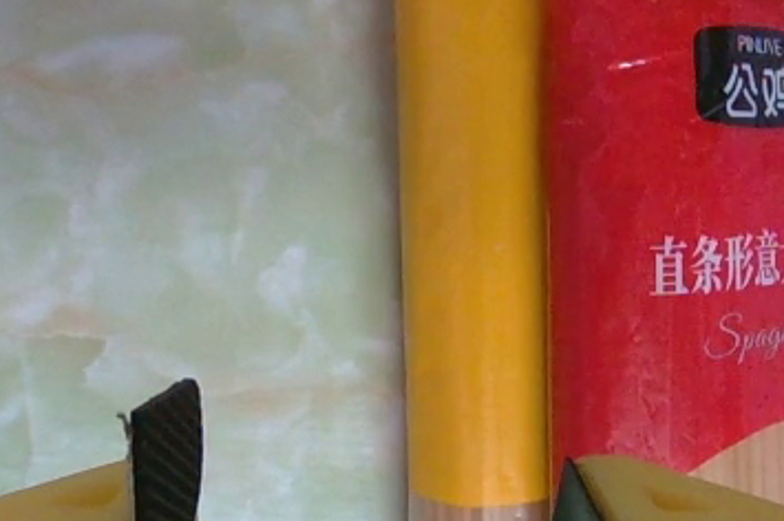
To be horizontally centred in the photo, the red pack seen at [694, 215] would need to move left.
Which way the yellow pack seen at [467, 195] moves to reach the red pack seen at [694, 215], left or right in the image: right.
